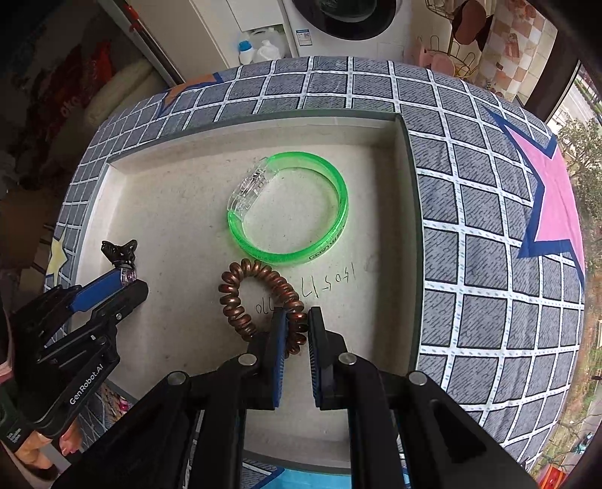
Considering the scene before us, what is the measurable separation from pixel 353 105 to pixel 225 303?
183 mm

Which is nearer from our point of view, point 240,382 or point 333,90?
point 240,382

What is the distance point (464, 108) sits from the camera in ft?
0.46

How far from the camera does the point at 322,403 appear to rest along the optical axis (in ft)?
0.20

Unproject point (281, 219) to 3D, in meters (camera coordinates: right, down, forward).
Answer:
(-0.008, -0.024, 0.148)

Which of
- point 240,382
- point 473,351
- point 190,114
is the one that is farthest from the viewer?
point 190,114

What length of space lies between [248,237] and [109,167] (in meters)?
0.20

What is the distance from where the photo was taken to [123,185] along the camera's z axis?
0.20 meters

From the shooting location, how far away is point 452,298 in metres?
0.12

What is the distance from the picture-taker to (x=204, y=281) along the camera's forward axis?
15.0 cm

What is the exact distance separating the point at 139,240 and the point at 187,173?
7.4 cm

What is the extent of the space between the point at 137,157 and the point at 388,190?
228mm

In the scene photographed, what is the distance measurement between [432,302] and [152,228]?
22.1 centimetres

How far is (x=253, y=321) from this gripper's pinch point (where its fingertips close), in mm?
27

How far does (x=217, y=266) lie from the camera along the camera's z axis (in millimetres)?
150

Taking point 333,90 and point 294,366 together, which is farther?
point 333,90

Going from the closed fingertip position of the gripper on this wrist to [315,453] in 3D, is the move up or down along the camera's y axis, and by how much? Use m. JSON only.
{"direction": "down", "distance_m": 0.092}

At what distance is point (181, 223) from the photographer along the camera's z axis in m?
0.17

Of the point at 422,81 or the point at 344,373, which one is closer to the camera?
the point at 344,373

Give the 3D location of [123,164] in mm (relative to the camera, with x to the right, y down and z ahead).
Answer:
(-184, -100, 185)

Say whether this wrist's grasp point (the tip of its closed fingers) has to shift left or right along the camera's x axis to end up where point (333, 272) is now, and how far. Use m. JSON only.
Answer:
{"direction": "right", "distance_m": 0.021}

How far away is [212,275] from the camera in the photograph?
150 millimetres

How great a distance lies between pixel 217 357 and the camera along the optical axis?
5.38 inches

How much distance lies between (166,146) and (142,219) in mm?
71

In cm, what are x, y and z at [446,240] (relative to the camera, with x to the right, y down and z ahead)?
(9.8, -1.1, 12.6)

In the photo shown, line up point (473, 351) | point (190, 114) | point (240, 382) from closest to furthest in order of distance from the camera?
point (240, 382) → point (473, 351) → point (190, 114)

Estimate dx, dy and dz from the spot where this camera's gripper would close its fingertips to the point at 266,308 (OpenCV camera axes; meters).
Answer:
(-0.018, -0.006, 0.007)
